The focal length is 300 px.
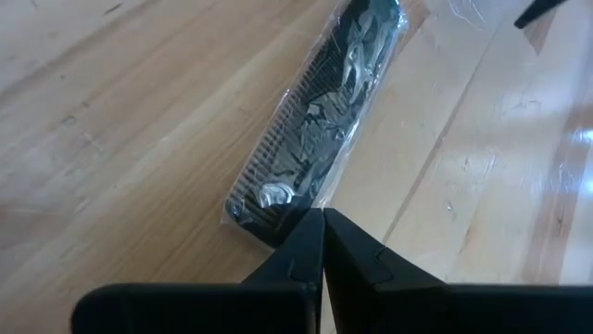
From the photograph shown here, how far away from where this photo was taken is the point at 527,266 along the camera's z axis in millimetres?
169

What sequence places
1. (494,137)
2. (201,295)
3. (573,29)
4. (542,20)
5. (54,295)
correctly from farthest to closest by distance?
1. (573,29)
2. (542,20)
3. (494,137)
4. (54,295)
5. (201,295)

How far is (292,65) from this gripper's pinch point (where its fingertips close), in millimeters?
59

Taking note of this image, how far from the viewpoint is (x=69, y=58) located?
7.9cm

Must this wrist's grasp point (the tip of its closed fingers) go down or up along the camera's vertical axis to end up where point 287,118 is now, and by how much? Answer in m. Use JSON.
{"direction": "up", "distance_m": 0.037}

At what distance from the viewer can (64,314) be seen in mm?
72

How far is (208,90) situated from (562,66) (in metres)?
0.265

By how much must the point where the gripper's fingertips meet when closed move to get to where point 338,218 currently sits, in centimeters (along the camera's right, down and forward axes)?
(0.3, -0.4, -1.5)

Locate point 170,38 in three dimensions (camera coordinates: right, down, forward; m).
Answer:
(-0.040, -0.040, 0.092)

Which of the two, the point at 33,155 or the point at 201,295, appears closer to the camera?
the point at 201,295

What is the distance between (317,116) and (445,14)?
0.360 feet

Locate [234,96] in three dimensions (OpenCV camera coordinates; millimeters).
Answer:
(-21, -24, 99)

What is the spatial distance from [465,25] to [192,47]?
6.09 inches

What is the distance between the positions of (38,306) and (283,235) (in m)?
0.063

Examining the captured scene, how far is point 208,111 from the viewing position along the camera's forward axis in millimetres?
95

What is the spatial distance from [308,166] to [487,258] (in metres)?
0.115

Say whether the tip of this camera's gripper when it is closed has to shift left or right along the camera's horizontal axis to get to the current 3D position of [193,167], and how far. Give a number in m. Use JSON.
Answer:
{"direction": "left", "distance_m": 0.042}

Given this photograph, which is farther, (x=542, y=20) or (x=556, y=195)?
(x=542, y=20)

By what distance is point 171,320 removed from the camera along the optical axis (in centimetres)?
3.5

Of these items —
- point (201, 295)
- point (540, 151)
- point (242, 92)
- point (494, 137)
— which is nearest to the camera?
point (201, 295)

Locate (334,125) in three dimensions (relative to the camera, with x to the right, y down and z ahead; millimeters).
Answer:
(14, -16, 112)

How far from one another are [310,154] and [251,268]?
4.3 cm

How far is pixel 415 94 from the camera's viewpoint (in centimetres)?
14.1

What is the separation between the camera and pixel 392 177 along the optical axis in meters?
0.128

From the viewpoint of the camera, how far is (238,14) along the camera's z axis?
0.104 meters

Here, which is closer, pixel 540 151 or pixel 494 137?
pixel 494 137

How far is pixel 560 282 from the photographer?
7.23 inches
